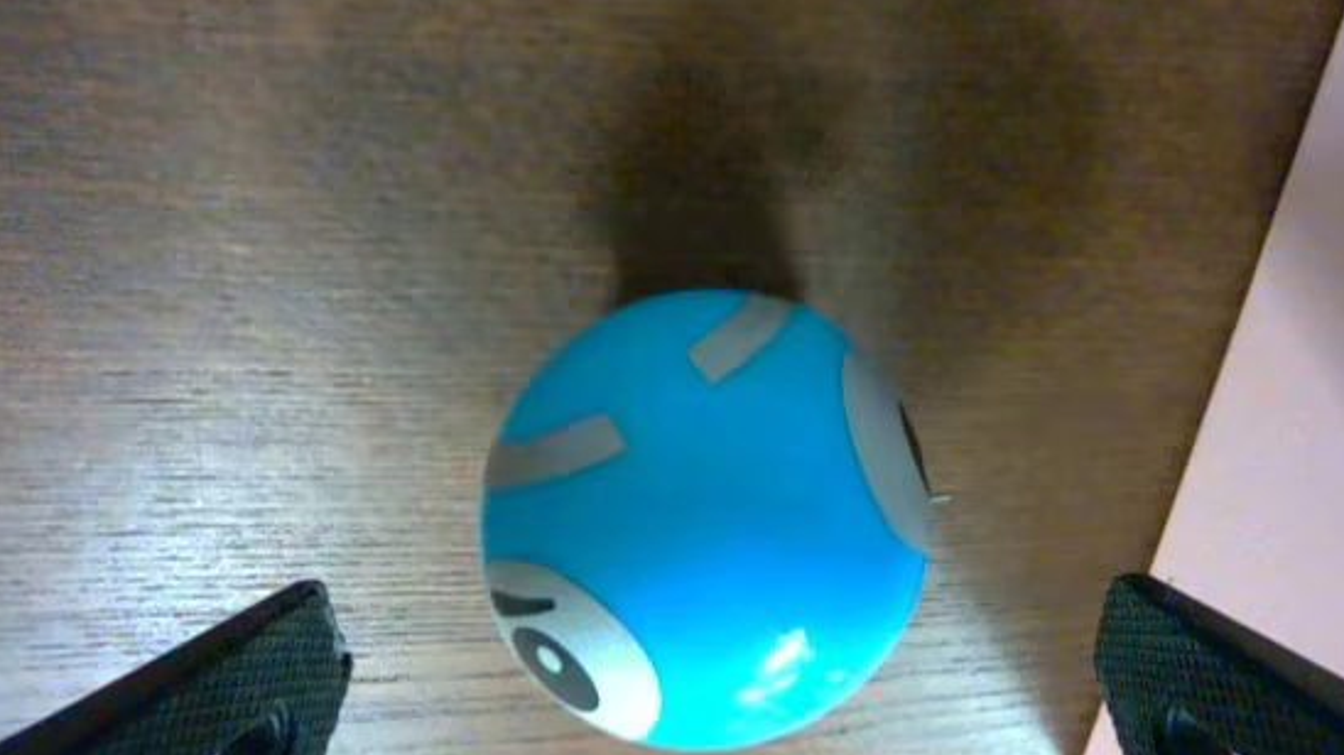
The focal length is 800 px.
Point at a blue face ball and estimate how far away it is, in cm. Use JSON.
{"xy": [707, 511], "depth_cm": 8.3}
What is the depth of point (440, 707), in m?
0.168
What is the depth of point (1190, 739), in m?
0.081
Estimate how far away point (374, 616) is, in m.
0.156
